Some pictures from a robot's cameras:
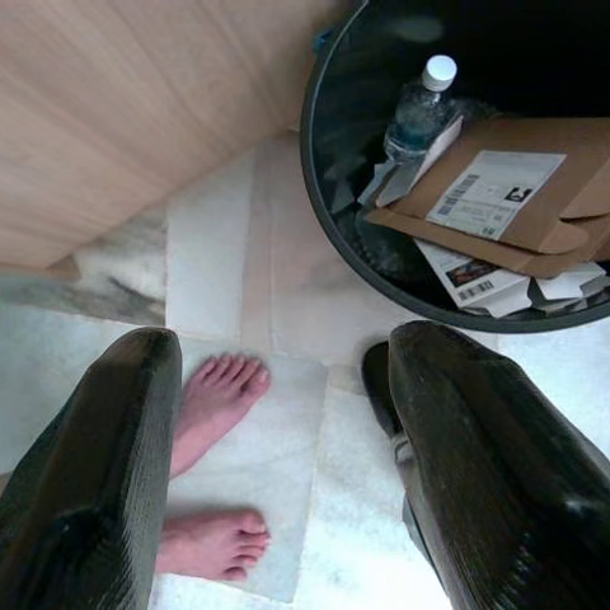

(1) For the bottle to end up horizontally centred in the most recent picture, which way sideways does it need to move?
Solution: Left
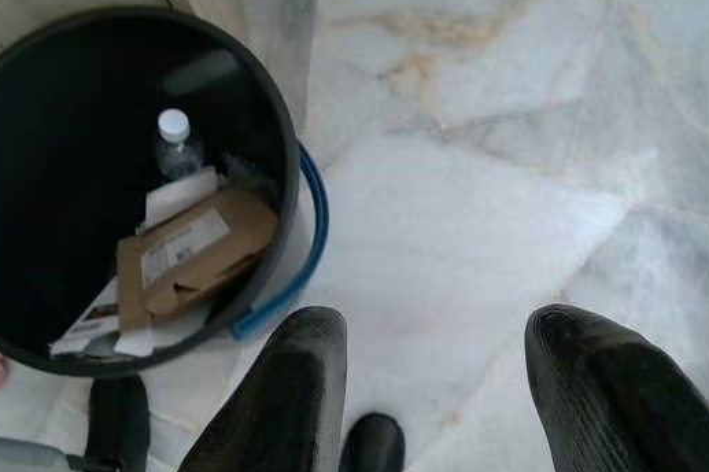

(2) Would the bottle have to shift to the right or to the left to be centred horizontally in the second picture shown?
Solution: Right
